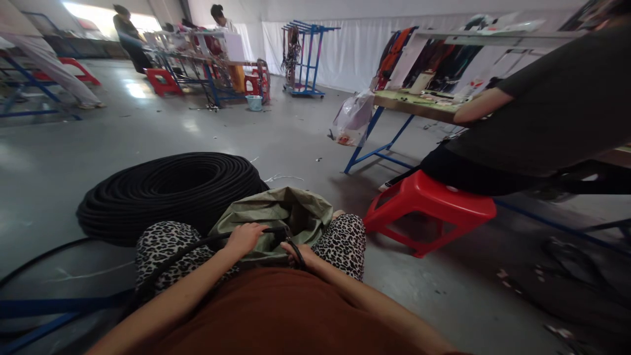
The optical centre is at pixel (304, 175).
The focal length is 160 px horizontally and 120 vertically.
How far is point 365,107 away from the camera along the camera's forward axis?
89.2 cm

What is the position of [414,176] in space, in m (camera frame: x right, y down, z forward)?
(0.534, 0.005, 0.760)

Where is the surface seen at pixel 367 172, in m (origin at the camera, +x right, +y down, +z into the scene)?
(0.598, -0.047, 1.479)

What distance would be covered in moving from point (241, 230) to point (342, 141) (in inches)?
38.74

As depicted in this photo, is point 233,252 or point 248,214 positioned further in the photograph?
point 248,214

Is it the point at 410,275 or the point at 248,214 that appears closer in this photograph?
the point at 248,214

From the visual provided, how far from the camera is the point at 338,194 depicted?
3.906 feet

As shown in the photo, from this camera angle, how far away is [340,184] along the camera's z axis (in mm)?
1303

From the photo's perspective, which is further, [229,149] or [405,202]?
[229,149]

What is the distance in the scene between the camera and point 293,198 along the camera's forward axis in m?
0.86

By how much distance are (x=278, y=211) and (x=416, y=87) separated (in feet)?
4.37

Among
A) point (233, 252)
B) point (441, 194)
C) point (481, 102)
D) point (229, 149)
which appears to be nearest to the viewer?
point (233, 252)

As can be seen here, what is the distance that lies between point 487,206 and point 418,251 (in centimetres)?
47.8

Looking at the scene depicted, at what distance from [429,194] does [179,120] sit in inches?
107.14

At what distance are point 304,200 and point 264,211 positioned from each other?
0.21 meters

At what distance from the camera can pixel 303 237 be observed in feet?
2.33

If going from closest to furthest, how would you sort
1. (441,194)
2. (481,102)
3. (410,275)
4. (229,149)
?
(481,102) < (441,194) < (410,275) < (229,149)

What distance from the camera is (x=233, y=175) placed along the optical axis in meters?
0.84

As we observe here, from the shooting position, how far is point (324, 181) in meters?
1.29

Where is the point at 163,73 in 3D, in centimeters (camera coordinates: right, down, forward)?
(-267.3, -258.7, 294.6)

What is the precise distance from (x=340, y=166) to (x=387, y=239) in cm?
86.8

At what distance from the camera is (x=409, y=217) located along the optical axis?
1249mm

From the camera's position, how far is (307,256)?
398 mm
